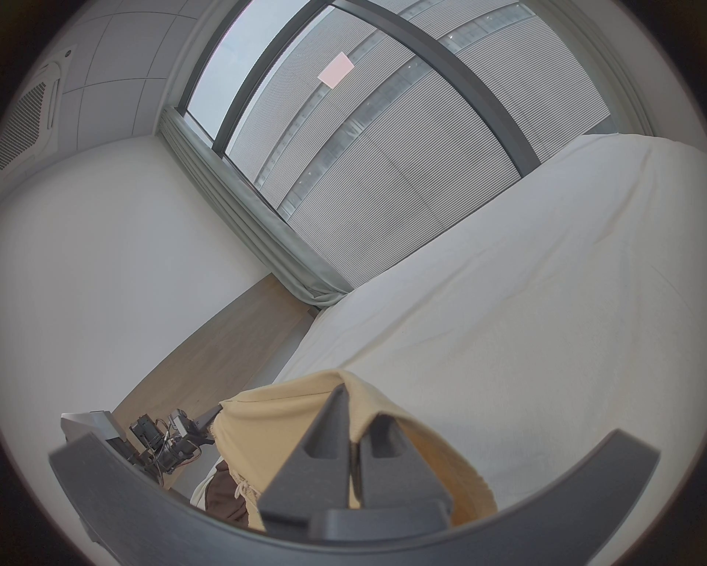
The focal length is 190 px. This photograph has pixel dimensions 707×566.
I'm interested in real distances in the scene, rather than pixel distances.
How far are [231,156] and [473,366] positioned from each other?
1.856 meters

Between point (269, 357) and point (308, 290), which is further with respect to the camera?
point (308, 290)

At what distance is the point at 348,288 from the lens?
1.361 m

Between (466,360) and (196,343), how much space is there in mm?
1138

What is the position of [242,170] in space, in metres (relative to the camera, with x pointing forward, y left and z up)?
(1.212, 0.849, 0.864)

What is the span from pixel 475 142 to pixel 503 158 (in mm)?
172

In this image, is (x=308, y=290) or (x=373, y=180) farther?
(x=308, y=290)

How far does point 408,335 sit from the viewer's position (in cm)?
46.9

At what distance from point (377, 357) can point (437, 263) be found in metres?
0.417

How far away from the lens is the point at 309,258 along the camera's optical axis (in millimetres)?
1261

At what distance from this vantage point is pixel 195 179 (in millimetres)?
1172

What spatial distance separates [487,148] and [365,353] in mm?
1148

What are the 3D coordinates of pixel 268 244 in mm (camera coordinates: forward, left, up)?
(1236, 582, 268)

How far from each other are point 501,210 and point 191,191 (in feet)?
6.863

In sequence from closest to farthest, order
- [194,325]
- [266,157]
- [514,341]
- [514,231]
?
[514,341] < [514,231] < [194,325] < [266,157]

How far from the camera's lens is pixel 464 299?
0.413 metres

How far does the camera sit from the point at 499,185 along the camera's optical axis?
810 mm

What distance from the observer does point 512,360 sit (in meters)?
0.220

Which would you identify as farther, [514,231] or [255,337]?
[255,337]

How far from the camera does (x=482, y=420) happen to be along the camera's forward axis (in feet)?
0.616

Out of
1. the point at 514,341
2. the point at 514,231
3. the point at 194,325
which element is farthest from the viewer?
the point at 194,325

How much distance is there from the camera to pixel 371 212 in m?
1.110

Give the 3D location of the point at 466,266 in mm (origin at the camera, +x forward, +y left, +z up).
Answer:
(509, -331, 50)
